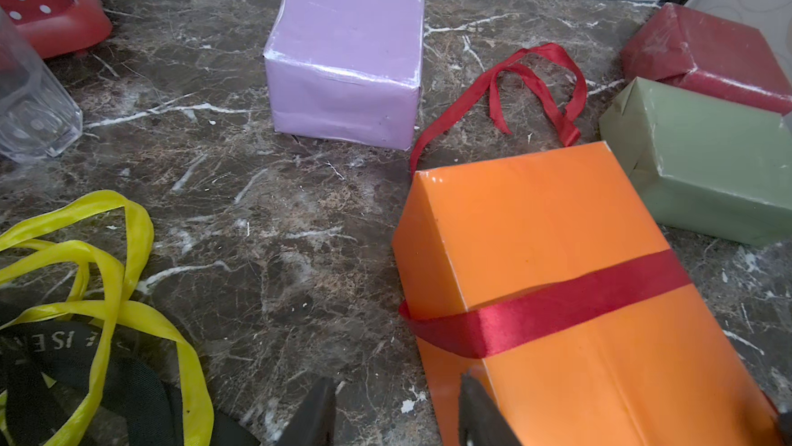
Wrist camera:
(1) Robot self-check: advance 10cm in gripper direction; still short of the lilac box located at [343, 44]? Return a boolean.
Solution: True
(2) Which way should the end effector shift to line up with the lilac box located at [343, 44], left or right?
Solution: Left.
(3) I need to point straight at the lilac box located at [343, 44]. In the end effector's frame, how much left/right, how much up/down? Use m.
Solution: Left: 0.044m and up: 0.099m.
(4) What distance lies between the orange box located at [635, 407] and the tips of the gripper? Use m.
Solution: 0.117m.
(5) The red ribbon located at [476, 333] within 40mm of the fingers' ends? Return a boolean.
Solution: False
